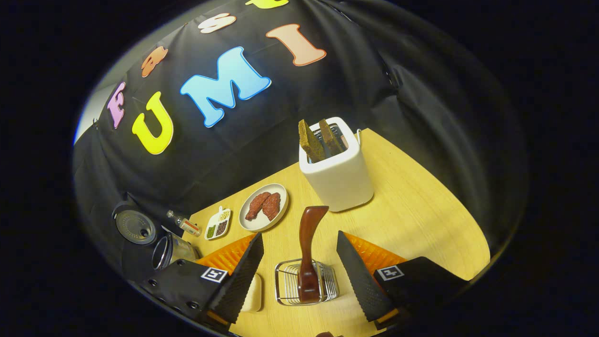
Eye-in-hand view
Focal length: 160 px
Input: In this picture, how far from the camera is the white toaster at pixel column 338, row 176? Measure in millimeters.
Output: Roughly 265 millimeters.
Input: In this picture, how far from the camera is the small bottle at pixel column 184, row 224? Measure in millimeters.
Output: Roughly 509 millimeters.
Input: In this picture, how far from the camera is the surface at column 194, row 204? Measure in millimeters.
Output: Roughly 758 millimeters.
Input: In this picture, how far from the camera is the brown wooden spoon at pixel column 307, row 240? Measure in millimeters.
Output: Roughly 178 millimeters.
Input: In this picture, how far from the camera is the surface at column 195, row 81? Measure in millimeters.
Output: Roughly 443 millimeters.
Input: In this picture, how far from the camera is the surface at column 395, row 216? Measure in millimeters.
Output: Roughly 253 millimeters.
